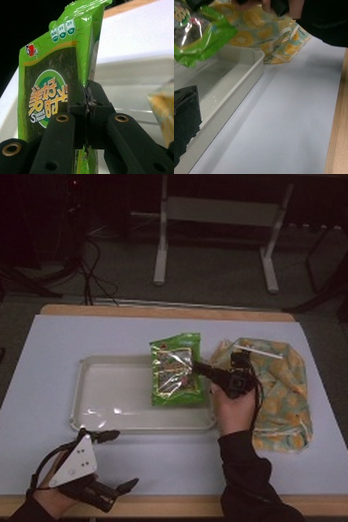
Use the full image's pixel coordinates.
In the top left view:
straight-line distance the packet seen at <48, 98> to the tray seen at <131, 72>: 0.14 m
the point at <155, 67> distance to camera: 0.21 m
closer to viewer the tray seen at <131, 72> vs the point at <78, 18>: the point at <78, 18>
the point at <123, 67> distance from viewpoint: 0.23 m
closer to camera (the point at <30, 101> vs the packet seen at <48, 98>): the packet seen at <48, 98>
lens-to-point at <110, 45> distance: 0.31 m
additional distance the point at <132, 74> beyond the point at <42, 106>: 0.09 m
